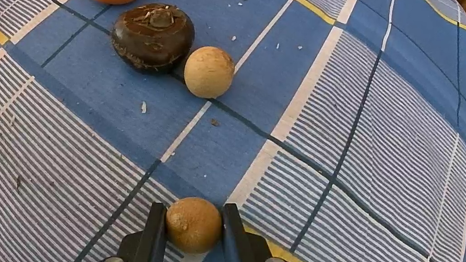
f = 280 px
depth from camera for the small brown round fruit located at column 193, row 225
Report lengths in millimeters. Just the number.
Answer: 108
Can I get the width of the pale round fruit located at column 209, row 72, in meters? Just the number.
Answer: 0.025
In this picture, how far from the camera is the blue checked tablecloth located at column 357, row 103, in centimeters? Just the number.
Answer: 15.0
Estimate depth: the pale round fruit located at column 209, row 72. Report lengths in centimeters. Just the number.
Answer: 13.0
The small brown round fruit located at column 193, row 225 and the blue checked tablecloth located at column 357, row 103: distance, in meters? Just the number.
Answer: 0.125
